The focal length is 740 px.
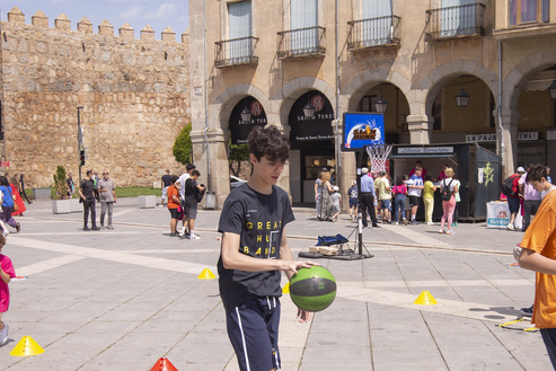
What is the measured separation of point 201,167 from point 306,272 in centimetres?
2678

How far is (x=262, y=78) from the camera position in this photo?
28.3m

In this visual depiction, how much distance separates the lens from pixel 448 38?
23.6 m

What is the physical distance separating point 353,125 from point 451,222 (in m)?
3.77

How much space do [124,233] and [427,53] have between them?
461 inches

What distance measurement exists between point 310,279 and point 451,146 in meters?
18.6

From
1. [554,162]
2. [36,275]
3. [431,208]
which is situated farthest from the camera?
[554,162]

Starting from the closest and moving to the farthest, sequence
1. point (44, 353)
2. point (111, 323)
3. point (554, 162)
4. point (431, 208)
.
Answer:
point (44, 353) < point (111, 323) < point (431, 208) < point (554, 162)

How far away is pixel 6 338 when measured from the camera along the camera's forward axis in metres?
7.03

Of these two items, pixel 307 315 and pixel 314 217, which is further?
pixel 314 217

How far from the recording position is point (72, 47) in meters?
45.4

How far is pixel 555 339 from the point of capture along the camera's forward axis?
3.16 meters

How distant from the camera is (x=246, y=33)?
28815mm

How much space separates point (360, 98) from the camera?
1066 inches

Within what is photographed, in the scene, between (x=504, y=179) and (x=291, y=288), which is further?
(x=504, y=179)

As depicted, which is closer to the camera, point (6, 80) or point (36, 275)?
point (36, 275)

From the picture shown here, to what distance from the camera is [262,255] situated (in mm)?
3845

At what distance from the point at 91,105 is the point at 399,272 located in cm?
3765

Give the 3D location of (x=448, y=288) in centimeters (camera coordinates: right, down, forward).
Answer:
(232, 139, 979)

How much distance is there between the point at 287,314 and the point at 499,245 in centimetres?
868

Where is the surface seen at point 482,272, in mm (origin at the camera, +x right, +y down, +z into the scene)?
(3213, 1362, 11297)

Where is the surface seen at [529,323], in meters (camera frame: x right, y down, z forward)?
(2.63, 1.44, 7.44)

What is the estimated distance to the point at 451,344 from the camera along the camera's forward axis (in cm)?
658
